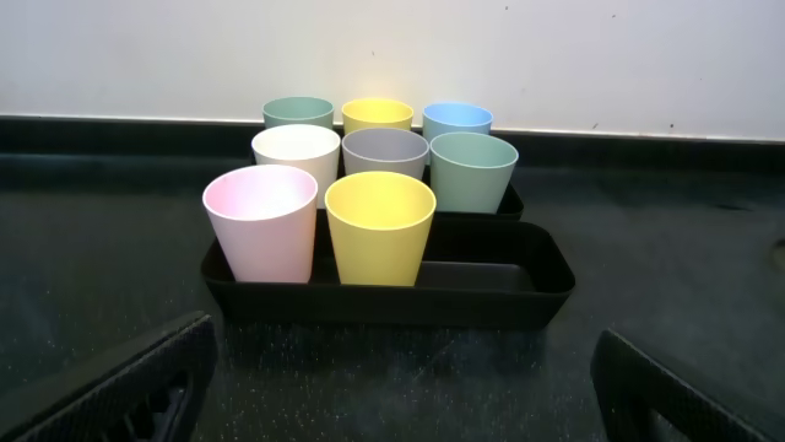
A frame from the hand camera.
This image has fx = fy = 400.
Query: I'd like to know the width of the pink cup at (260, 197). Measure in centimetres. Number only.
Result: 6.5
Query: I'd like to know the width of the yellow cup at (380, 203). Measure in centimetres. Number only.
Result: 6.2
Query: Q: distance between the yellow cup at (380, 203) and the black tray at (494, 280) (centimetres)? Number only.
Result: 12.1
